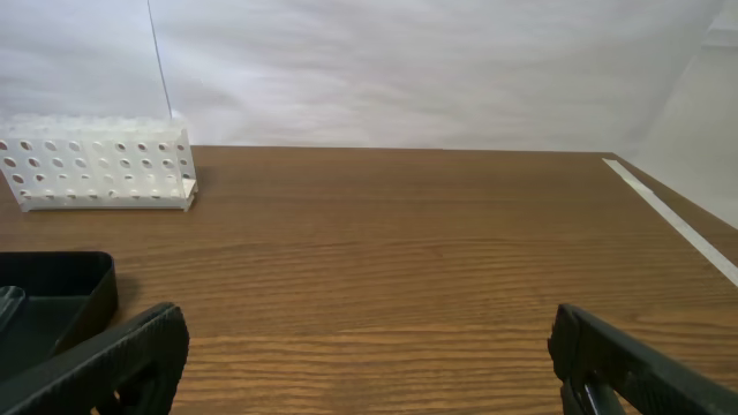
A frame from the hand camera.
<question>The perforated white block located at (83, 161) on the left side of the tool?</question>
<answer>Yes</answer>
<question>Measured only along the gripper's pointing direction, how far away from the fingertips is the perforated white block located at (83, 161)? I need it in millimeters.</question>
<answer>278 millimeters</answer>
